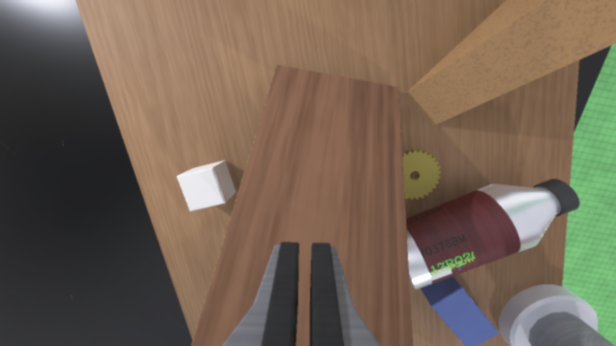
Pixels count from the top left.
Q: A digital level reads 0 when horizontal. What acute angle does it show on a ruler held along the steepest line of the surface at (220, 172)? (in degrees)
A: 90
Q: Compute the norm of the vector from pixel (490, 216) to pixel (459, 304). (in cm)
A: 10.6
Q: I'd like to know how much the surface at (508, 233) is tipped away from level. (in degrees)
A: 11
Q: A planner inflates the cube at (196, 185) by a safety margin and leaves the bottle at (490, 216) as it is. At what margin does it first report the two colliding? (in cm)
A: 14.9
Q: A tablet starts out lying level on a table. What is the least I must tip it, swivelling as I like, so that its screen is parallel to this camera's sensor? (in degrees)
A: 14
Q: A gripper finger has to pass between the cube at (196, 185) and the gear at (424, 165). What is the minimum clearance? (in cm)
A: 15.2
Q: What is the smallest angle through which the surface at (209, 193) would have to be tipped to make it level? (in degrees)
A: 0
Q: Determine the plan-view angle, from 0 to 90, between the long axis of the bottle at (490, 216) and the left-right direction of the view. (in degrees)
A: 25
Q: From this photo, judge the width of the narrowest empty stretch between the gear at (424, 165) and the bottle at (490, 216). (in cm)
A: 1.2
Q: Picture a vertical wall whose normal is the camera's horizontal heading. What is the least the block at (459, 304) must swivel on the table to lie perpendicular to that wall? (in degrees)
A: 44
